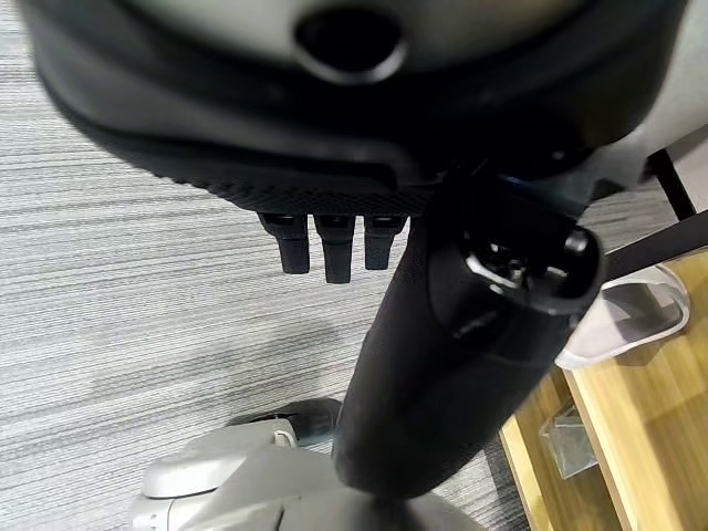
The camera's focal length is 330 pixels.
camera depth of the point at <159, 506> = 24 cm
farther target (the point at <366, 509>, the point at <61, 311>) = the point at <61, 311>
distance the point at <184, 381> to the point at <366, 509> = 51 cm
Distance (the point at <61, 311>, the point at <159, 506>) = 40 cm
